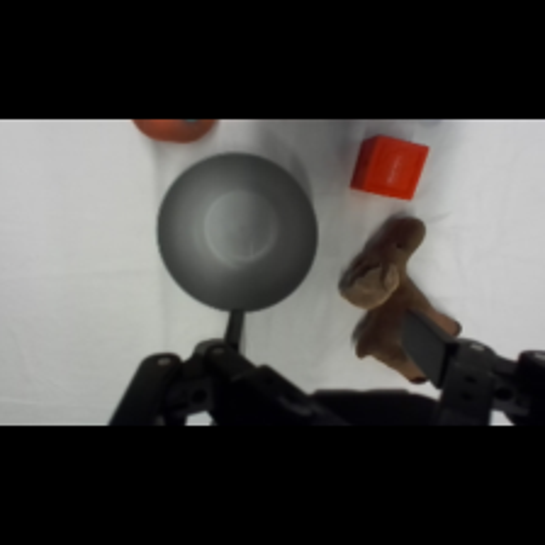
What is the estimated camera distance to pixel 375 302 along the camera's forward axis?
346 mm

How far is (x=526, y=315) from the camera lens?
41.4 cm

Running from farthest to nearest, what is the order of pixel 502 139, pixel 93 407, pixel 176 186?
pixel 93 407 > pixel 502 139 > pixel 176 186

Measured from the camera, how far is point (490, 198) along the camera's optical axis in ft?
1.20

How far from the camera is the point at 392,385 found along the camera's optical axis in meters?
0.45

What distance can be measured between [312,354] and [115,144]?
375mm

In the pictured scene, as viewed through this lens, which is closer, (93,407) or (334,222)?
(334,222)

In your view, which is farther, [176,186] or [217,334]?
[217,334]

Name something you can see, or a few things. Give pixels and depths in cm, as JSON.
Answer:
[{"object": "deer", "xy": [388, 290], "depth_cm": 33.0}, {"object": "red cube", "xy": [390, 166], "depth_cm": 30.8}, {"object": "grey bowl", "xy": [237, 229], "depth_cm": 37.0}]

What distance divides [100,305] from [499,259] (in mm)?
545

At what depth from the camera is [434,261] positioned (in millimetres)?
391

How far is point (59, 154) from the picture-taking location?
13.78 inches

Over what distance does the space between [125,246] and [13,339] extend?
22.8cm

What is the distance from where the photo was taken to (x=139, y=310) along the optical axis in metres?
0.41

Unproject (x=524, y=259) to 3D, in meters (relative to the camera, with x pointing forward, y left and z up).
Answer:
(0.390, -0.333, 0.023)

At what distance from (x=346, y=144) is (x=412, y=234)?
13.2 cm

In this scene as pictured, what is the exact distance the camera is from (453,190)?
1.195 feet

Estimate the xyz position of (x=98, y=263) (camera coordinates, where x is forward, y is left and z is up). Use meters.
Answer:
(0.391, 0.233, 0.016)
